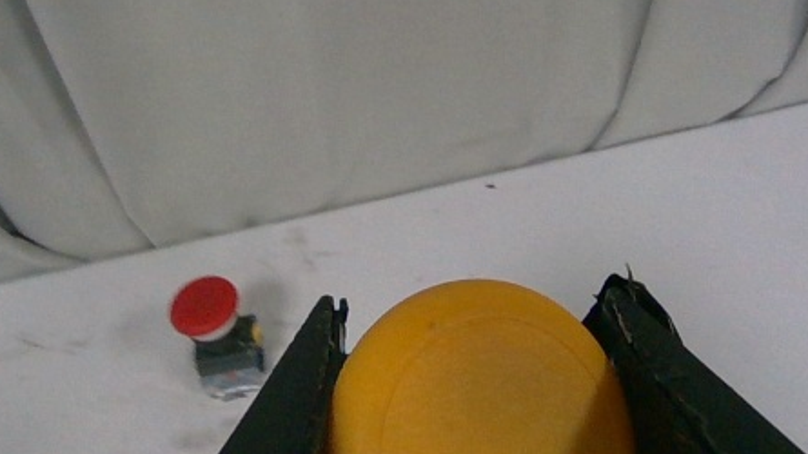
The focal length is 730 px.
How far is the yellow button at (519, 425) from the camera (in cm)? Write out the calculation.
Physical size: about 3.3 cm
Opposite edges: (333, 425), (629, 425)
Size in pixels = 629 - 333 = 296 px
Depth = focal length * physical size / size in pixels = 730 * 3.3 / 296 = 8.1 cm
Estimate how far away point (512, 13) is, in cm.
41.1
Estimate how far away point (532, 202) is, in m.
0.519
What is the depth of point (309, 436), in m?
0.071
